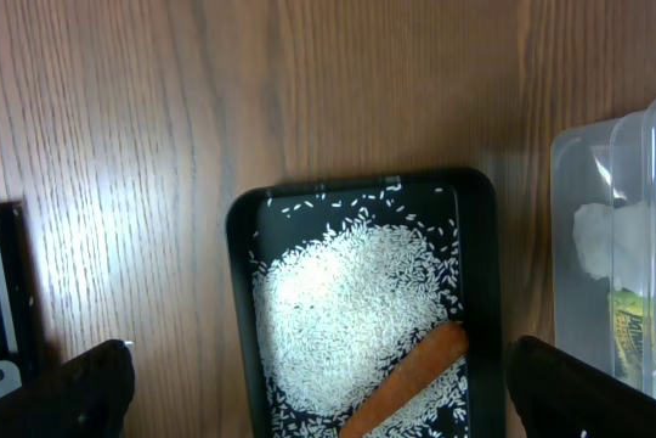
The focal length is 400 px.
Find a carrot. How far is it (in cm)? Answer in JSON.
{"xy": [441, 347], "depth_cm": 29.8}
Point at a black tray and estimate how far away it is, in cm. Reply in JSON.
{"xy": [468, 192], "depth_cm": 30.0}
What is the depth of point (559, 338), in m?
0.34
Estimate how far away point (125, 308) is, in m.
0.30
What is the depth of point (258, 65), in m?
0.29
